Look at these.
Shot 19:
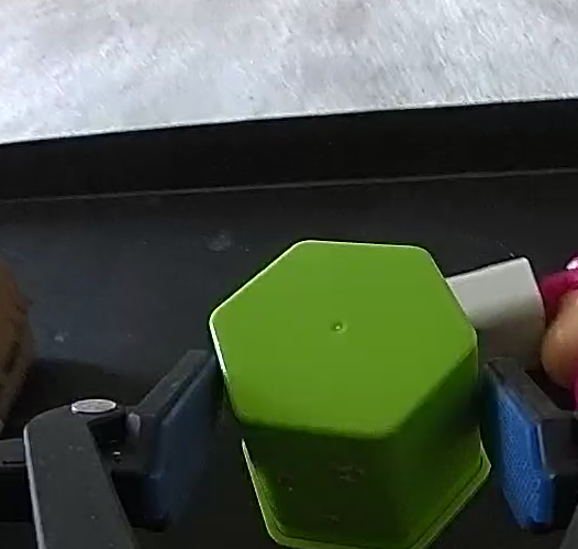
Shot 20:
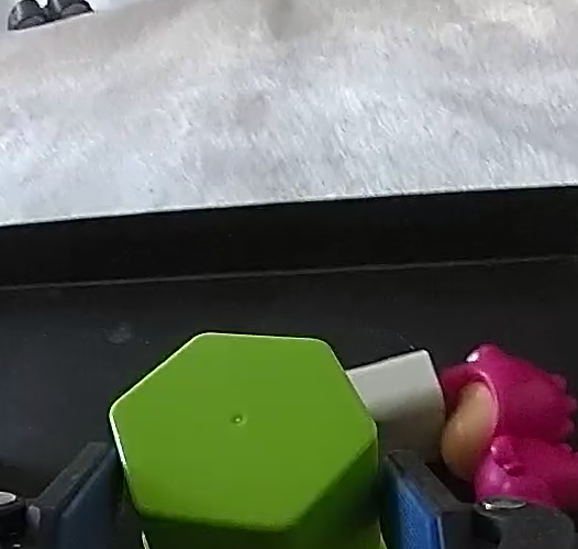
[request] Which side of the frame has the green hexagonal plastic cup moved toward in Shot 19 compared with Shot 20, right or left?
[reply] right
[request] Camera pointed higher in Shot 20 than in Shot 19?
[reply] yes
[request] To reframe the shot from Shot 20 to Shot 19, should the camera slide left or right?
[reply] left
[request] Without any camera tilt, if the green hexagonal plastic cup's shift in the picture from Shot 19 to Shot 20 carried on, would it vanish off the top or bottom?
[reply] bottom
